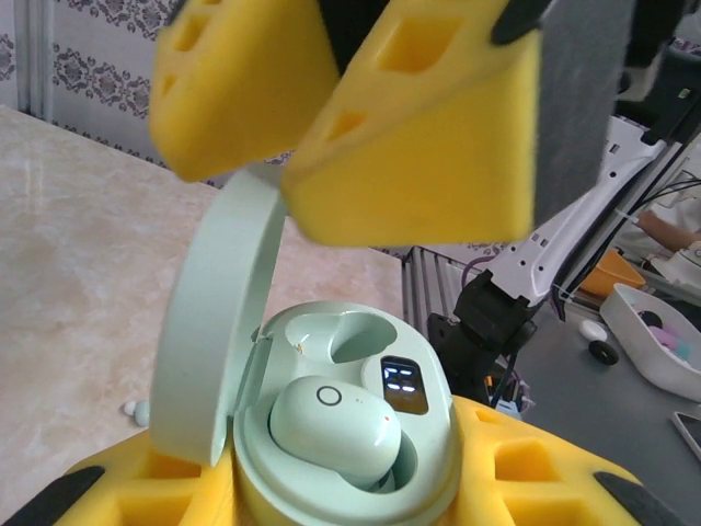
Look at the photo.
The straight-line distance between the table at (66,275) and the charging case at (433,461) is 19.5 in.
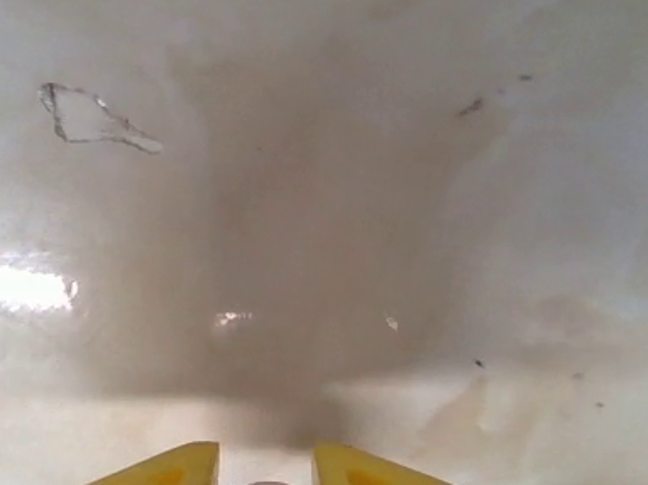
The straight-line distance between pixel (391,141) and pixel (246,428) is 2.0 in.
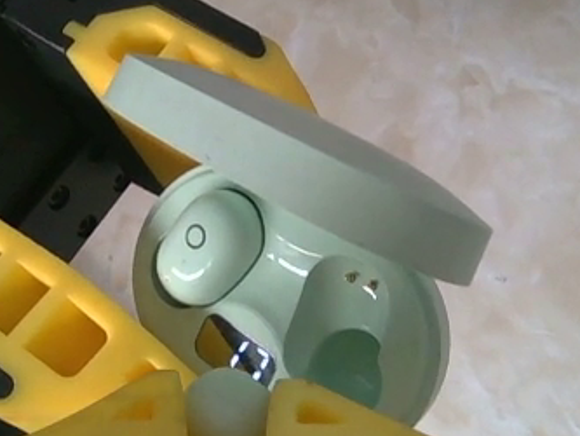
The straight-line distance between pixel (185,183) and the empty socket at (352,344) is 1.6 in.
